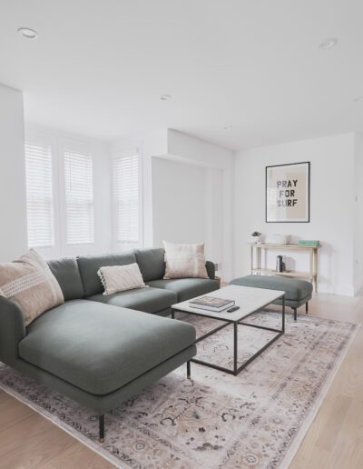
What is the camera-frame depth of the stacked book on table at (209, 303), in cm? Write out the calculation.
Edge pixels: (190, 300), (231, 307)
Real size across the line of sight ~ 34.4 cm
Apparent size = sqrt((231 - 190)**2 + (307 - 300)**2) = 42 px
Focal length ~ 320 px
Depth = focal length * real size / apparent size = 320 * 34.4 / 42 = 262.1 cm
